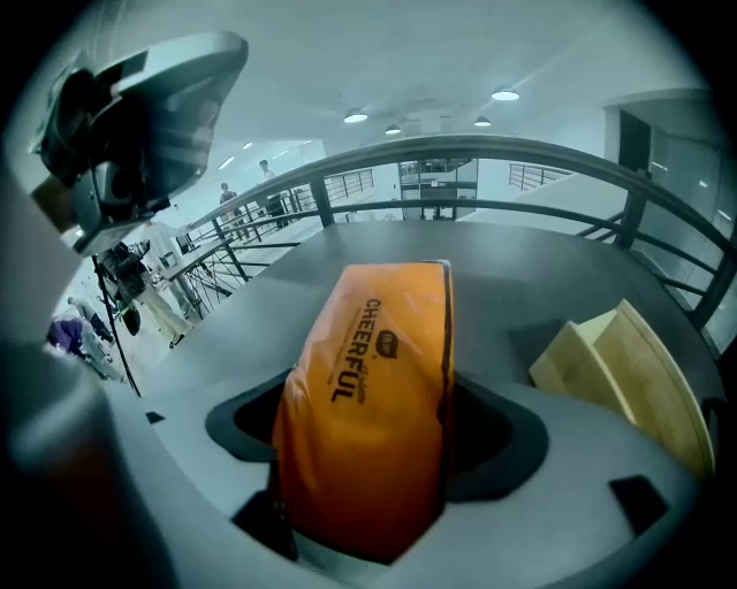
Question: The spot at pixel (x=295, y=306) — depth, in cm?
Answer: 33.3 cm

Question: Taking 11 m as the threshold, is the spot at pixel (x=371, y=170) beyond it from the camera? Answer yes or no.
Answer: No

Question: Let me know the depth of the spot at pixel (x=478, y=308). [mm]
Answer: 248 mm

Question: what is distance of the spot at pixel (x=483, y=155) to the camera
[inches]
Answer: 18.0 in

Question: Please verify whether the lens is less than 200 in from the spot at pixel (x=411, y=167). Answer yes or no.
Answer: No

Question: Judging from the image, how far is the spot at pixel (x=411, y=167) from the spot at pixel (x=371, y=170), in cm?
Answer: 185.9 cm

